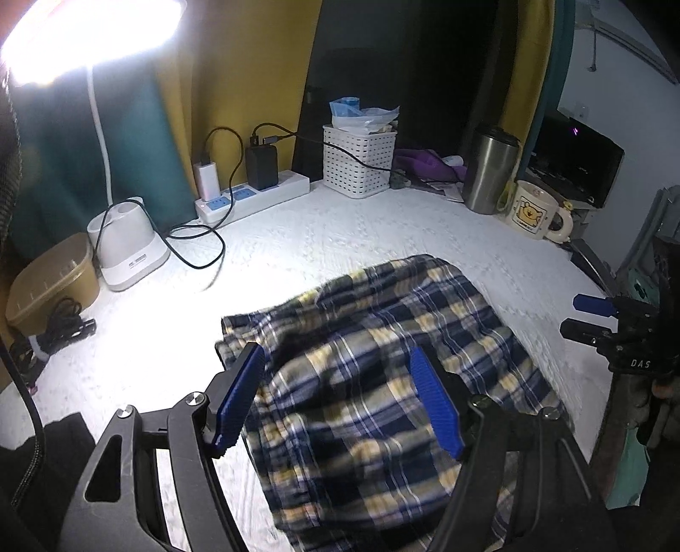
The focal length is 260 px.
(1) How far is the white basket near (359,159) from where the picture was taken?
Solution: 14.7 inches.
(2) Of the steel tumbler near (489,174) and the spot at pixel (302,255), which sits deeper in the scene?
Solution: The steel tumbler near (489,174).
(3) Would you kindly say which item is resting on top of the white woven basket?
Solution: A white and blue soft packet
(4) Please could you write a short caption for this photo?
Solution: Robot gripper reaching toward plaid fabric
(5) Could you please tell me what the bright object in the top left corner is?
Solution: A lit desk lamp
